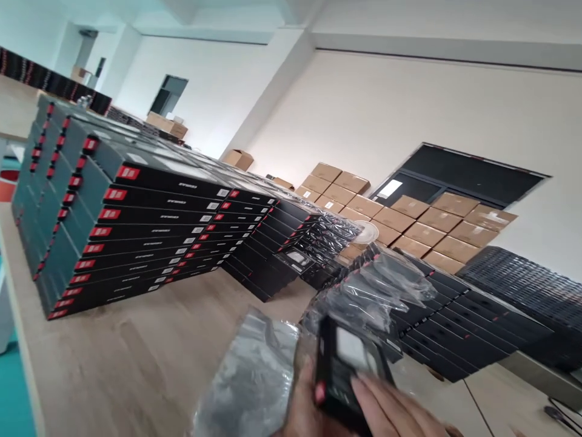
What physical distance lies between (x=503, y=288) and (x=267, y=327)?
8.992 feet

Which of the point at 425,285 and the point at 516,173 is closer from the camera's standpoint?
the point at 425,285

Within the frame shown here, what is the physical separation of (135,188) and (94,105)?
3009 mm

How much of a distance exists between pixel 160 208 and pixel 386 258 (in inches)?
16.96

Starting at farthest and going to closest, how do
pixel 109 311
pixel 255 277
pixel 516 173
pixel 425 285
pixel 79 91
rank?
1. pixel 516 173
2. pixel 79 91
3. pixel 255 277
4. pixel 425 285
5. pixel 109 311

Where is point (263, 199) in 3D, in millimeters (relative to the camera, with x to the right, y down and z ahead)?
(-64, -58, 439)

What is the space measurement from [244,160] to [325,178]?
1.414 m

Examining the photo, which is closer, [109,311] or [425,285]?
[109,311]

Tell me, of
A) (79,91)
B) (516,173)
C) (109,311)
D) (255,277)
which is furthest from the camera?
(516,173)

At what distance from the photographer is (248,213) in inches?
17.02

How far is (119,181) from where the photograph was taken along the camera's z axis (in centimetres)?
18.3

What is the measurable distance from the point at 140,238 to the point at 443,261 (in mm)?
2550

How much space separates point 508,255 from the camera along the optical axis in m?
2.245

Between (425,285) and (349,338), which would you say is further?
(425,285)

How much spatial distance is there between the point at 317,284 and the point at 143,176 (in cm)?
73.3

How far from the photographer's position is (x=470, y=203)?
1998 mm

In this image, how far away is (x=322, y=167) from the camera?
2.411m

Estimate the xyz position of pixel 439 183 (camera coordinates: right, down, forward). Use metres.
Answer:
(1.791, -0.579, 2.511)

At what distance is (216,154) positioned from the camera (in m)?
3.341

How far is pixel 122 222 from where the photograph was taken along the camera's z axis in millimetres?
214

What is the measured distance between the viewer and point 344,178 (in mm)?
2364

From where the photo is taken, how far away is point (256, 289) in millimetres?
540

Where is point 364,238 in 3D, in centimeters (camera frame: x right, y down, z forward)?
(72.2, 26.0, 200.6)
